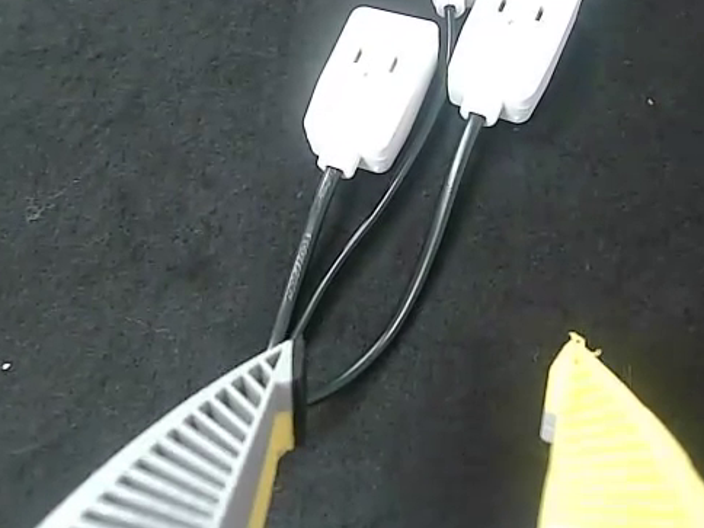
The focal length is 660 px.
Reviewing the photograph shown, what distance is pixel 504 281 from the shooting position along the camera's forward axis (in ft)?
0.633

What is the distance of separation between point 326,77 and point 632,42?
3.94 inches

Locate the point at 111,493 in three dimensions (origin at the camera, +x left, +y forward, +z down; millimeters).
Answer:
(31, 86, 30)

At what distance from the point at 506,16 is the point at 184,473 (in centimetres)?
16.5

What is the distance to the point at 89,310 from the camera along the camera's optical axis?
0.669ft

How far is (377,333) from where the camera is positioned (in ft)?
0.630

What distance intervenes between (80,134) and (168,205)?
45 millimetres

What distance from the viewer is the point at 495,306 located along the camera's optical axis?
19.1 cm

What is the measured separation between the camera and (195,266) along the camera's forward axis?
20.5 centimetres

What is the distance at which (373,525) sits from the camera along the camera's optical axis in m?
0.176

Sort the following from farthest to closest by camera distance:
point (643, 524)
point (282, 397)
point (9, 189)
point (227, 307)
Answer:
1. point (9, 189)
2. point (227, 307)
3. point (282, 397)
4. point (643, 524)

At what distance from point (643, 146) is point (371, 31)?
0.090 m

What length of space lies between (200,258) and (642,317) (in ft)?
0.426

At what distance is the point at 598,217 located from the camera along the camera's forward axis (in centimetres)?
19.7

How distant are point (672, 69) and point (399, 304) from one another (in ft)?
0.377

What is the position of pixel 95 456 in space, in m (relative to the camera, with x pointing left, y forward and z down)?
(0.073, 0.190, 0.055)

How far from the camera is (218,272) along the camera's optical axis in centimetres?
20.3

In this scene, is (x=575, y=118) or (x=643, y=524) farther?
(x=575, y=118)

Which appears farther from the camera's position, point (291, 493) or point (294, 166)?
point (294, 166)

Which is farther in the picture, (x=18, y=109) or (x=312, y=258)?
(x=18, y=109)

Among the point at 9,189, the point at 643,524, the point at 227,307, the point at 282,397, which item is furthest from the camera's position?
the point at 9,189

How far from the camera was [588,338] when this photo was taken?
185 mm

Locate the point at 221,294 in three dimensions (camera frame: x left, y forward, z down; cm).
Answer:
(4.0, 20.1, 0.9)
